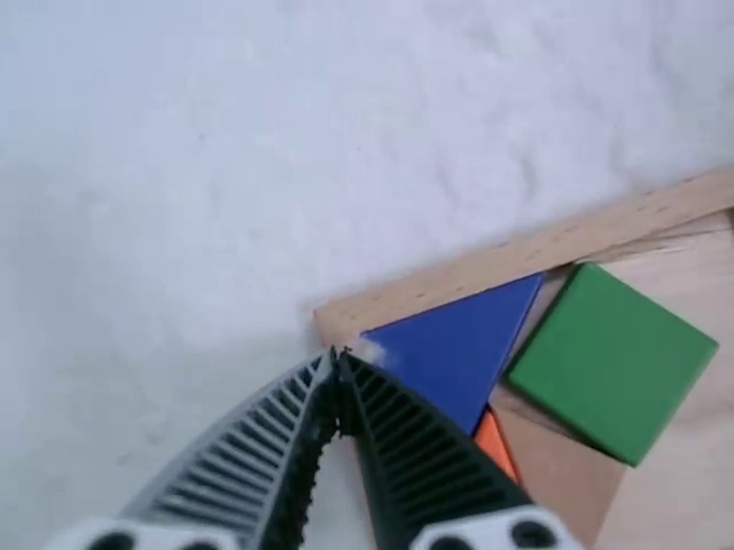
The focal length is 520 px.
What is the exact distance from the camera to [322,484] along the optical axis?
0.135m

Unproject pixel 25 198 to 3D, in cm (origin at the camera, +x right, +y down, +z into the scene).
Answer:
(-10.0, -2.3, 15.2)

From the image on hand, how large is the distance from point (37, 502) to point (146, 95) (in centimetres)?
11.8

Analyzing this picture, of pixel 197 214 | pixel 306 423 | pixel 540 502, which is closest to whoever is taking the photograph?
pixel 306 423

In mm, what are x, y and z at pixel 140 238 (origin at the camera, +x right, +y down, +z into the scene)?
(-64, -11, 147)

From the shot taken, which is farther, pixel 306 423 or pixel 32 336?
pixel 32 336

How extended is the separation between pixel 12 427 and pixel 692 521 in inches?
7.07

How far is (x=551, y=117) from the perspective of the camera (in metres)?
0.139

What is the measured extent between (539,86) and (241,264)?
0.095 meters

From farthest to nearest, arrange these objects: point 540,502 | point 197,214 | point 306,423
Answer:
point 197,214
point 540,502
point 306,423

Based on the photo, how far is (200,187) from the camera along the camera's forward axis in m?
0.147

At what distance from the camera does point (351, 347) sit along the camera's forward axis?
0.130 metres

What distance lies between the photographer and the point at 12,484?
0.469 ft

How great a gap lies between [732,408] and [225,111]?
0.154 metres

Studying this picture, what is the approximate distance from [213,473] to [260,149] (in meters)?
0.091

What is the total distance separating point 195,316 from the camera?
0.469ft

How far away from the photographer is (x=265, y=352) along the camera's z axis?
0.140m

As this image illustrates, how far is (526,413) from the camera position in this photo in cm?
12.8

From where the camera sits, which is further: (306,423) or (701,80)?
(701,80)

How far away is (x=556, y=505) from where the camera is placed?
0.406ft

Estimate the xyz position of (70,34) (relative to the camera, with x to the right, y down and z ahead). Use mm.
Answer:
(-90, -73, 157)

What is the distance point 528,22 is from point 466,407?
105mm
